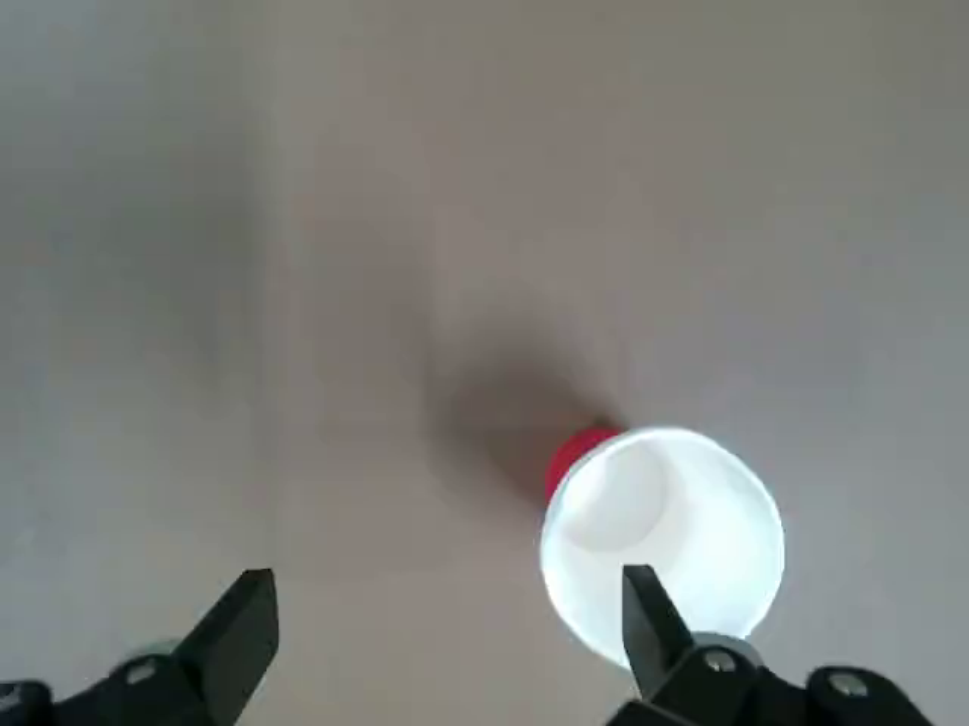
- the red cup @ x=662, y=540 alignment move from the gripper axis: Right by 8.2 centimetres, then down by 2.9 centimetres.
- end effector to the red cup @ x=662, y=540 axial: 8.7 centimetres.
